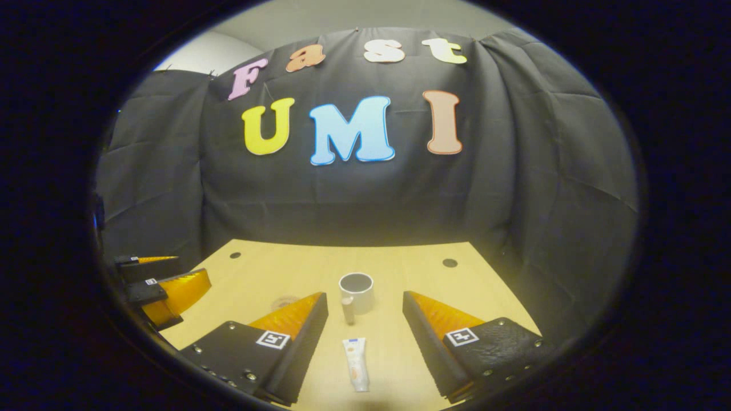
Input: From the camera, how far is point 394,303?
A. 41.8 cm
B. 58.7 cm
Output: A
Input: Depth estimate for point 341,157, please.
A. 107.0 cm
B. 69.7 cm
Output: B
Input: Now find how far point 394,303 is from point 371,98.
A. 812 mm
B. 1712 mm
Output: A
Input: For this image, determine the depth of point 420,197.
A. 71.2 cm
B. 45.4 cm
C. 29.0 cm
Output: A
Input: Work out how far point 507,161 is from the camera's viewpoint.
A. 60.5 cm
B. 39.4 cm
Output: A
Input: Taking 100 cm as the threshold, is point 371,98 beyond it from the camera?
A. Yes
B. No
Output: B
